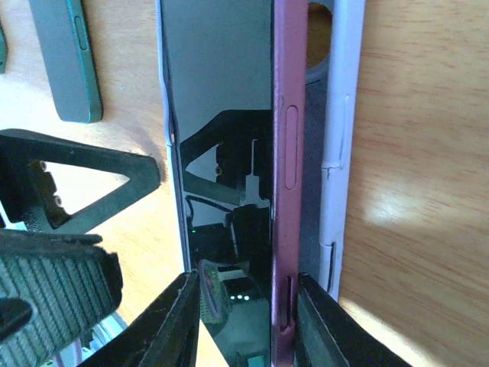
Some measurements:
[request] With respect to the gripper, is the phone at pixel 59,23 located on the left or on the right? Tell me briefly.
[reply] Pretty sure it's left.
[request] how far away is the phone at pixel 59,23 from the camera in this shot
In inches, please. Tell me briefly.
[reply] I'd estimate 7.0 in.
[request] If I want the jaws centered on the phone at pixel 59,23 vertically in the wrist view, how far up or down do I go (inches)? Tell me briefly.
[reply] Around 3.1 in up, I think.
